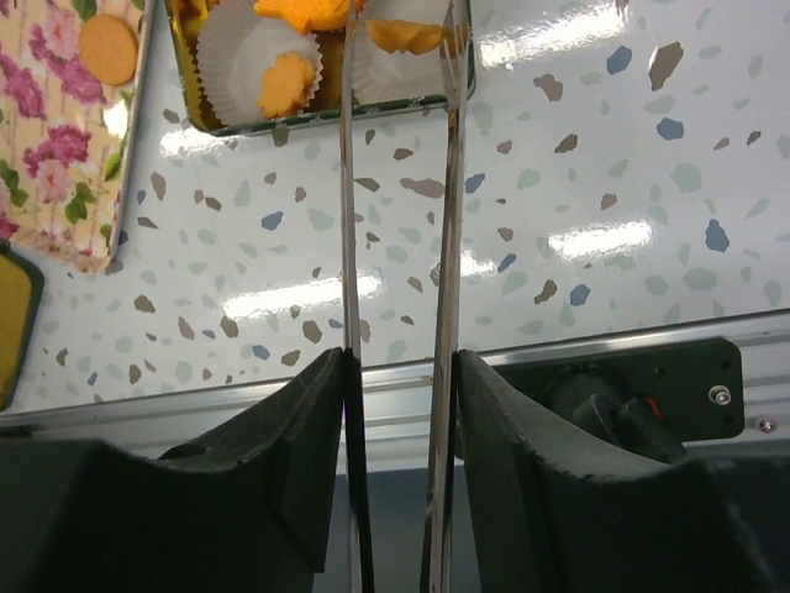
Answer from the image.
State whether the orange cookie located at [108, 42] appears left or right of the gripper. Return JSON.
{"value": "left"}

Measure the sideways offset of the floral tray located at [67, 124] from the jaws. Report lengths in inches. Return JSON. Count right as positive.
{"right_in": -9.9}

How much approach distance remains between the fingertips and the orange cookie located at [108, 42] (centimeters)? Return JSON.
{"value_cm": 26.4}

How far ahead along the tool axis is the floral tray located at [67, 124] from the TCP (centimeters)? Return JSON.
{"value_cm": 25.0}

